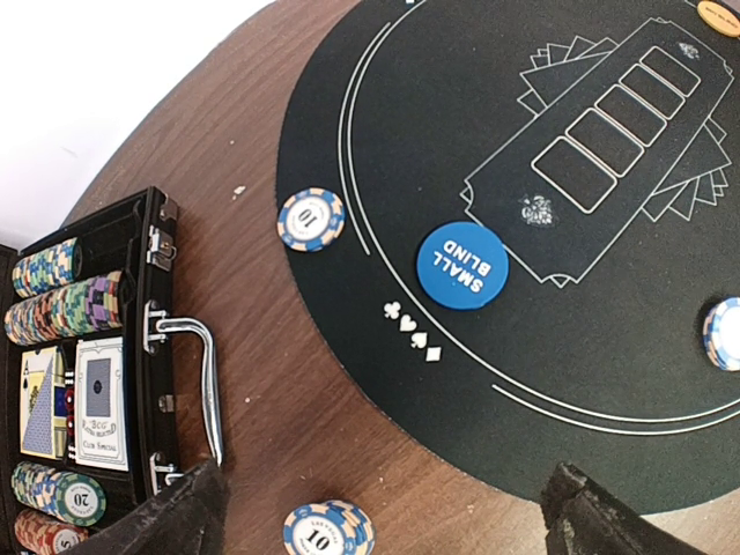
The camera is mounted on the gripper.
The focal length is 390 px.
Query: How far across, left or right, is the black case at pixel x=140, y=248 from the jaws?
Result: 16.2 cm to the left
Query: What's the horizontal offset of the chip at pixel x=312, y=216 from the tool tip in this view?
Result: 4.2 cm to the left
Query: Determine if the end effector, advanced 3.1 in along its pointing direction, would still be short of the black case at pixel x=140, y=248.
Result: yes
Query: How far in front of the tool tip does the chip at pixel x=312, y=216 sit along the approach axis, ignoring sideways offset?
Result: approx. 15.7 cm
